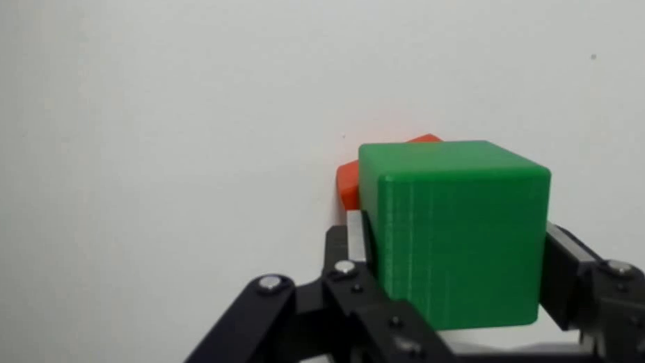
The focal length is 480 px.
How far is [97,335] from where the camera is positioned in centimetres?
25.3

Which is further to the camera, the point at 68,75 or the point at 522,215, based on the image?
the point at 68,75

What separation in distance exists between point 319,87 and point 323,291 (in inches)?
4.85

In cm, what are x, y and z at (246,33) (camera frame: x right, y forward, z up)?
(-3.4, 21.7, 6.7)

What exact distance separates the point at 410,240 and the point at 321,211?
0.101 metres

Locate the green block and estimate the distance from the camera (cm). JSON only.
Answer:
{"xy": [460, 247], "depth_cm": 14.2}

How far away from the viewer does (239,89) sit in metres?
0.224

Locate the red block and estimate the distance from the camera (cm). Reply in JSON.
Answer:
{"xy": [347, 183], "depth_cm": 20.7}

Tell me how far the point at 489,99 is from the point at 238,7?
0.410ft

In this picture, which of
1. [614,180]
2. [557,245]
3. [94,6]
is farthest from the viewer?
[614,180]

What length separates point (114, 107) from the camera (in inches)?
8.84

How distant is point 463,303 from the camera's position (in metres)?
0.147

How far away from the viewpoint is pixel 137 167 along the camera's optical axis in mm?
232

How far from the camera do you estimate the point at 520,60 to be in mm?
222

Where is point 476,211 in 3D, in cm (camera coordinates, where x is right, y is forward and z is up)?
(4.6, 14.0, -0.9)

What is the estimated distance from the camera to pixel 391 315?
98 mm

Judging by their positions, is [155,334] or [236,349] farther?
[155,334]

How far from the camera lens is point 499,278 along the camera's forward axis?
0.145 metres

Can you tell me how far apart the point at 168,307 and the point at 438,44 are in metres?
0.188
